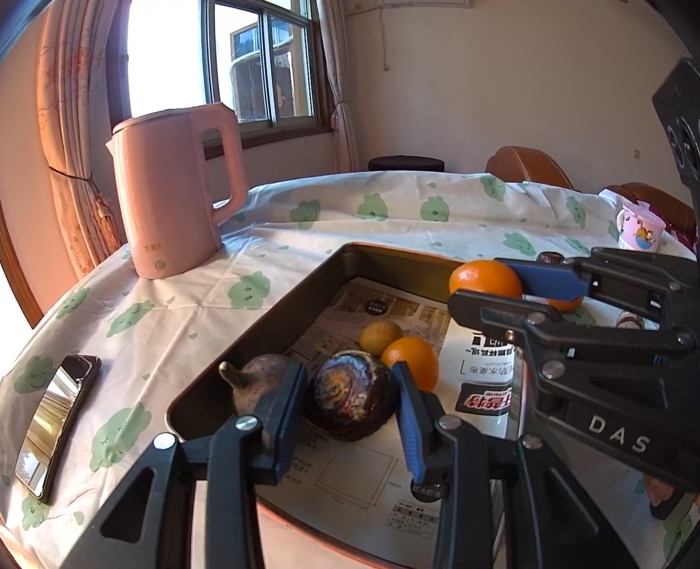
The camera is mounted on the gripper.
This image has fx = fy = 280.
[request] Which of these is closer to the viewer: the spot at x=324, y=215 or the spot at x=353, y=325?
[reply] The spot at x=353, y=325
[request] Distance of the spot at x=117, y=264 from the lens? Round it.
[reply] 12in
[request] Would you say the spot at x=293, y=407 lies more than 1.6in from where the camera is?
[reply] Yes
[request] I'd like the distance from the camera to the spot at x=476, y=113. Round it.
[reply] 75in
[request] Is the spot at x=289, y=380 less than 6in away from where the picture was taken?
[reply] Yes
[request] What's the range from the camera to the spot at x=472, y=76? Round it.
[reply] 68in
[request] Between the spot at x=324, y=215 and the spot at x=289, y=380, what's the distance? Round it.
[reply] 13in
